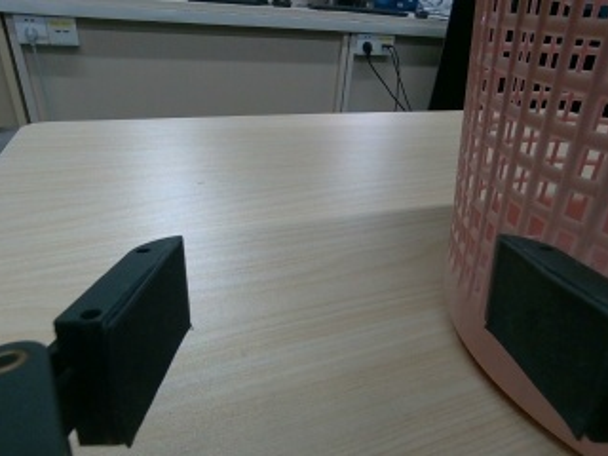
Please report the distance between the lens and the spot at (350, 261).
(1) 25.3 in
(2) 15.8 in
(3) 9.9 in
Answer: 3
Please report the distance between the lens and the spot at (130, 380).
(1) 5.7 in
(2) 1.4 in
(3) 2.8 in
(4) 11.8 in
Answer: 3
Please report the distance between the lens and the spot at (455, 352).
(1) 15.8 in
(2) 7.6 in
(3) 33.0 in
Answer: 2
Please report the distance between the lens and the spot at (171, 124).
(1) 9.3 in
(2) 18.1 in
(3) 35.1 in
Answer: 2
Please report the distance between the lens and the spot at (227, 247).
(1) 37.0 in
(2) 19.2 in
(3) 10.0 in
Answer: 3
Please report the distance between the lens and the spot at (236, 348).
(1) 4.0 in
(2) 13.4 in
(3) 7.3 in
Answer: 3
